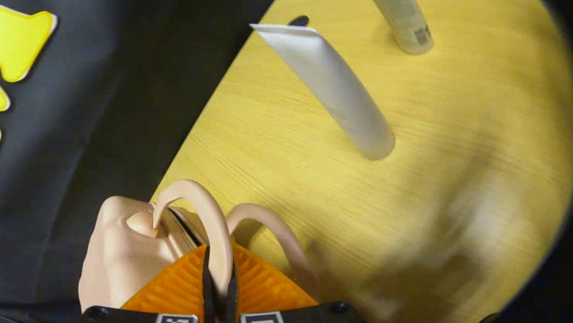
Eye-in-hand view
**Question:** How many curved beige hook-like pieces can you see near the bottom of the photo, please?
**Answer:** There are two curved beige pieces.

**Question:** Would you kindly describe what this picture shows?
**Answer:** A gripper with orange ribbed parts and curved beige pieces is seen over a light wooden surface holding some containers, with black material and yellow items to the left.

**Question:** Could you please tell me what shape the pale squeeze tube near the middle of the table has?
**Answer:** It is long and tapered, with a flat crimped edge at one end and a rounded end at the other.

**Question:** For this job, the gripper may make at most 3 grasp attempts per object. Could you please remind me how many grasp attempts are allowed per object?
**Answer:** At most 3 attempts.

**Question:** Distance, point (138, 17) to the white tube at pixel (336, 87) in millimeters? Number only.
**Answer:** 337

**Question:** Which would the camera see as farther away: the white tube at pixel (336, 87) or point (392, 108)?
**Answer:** point (392, 108)

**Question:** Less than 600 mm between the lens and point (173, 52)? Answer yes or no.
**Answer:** Yes.

